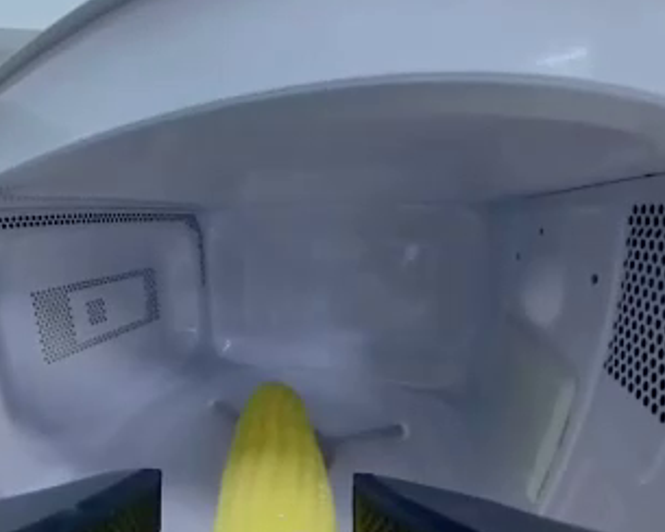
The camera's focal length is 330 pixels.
<question>Give the pixel coordinates of a yellow corn.</question>
<answer>(275, 498)</answer>
